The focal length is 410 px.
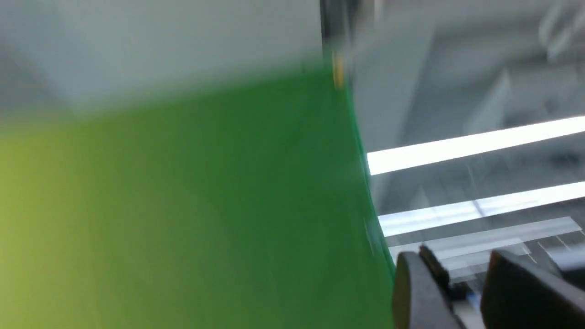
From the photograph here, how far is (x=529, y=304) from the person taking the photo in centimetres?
8.5

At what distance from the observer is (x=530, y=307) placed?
84mm

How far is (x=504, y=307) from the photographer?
0.308ft

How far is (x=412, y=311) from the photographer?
0.280 feet

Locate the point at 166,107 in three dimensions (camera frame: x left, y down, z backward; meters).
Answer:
(0.110, -0.053, -0.339)

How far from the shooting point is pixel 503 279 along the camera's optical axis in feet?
0.31

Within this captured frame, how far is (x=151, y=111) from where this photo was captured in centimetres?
33.9

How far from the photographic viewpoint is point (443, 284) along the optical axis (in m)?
0.09

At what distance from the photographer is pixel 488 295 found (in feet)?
0.34

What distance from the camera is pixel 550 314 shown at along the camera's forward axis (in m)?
0.08
